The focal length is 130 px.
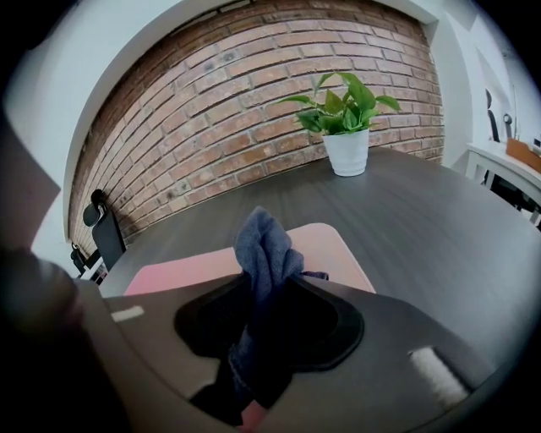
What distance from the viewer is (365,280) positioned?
0.094m

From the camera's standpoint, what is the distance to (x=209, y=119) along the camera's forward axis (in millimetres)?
347

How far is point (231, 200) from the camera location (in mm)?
380

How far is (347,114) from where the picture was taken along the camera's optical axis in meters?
0.203

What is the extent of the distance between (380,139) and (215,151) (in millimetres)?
633

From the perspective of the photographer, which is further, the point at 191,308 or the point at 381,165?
the point at 381,165

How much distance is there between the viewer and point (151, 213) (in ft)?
1.731

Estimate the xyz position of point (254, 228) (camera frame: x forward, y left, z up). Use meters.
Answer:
(0.119, 0.015, -0.016)

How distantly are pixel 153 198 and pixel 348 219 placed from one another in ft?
2.458

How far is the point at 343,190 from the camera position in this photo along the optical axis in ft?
0.737

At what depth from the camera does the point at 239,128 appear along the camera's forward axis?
0.369 m

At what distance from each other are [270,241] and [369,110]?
29.2 centimetres

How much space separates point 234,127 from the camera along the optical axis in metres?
0.367

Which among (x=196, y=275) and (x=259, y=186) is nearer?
(x=196, y=275)

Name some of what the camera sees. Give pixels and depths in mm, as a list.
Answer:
- brick wall (212, 111): 333 mm
- plant (348, 151): 224 mm

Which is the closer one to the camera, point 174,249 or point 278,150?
point 174,249

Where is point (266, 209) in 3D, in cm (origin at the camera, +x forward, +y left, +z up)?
(26.4, 0.8, 0.5)

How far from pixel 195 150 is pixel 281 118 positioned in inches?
12.40
